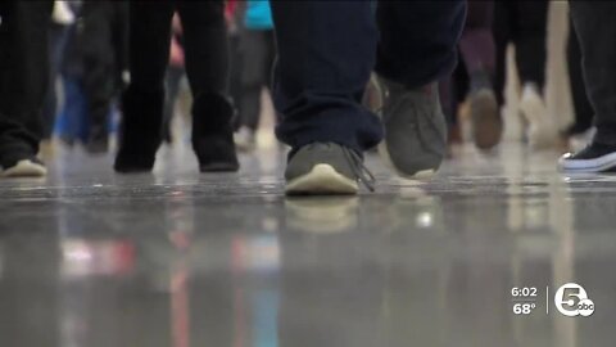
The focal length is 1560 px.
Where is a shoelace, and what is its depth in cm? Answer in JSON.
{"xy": [359, 169], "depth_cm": 242.4}
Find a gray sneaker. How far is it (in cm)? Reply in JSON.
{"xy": [411, 127], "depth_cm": 273.0}
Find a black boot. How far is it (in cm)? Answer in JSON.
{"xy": [139, 130], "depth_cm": 334.1}
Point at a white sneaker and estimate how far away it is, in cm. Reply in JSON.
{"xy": [537, 118], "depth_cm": 459.3}
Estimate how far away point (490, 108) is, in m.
4.101
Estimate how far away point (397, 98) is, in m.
2.726
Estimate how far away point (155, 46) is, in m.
3.266
